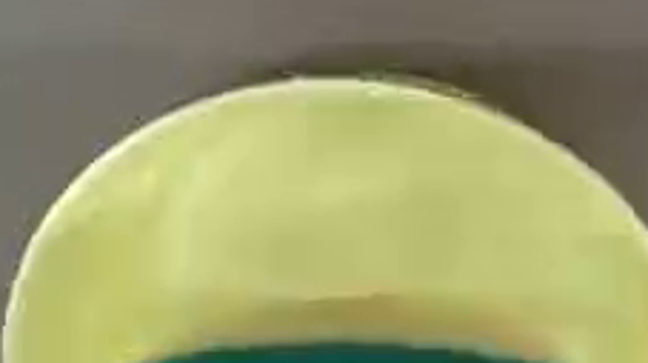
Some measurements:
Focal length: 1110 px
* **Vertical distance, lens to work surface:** 20.3 cm
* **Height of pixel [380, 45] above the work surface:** 0.0 cm
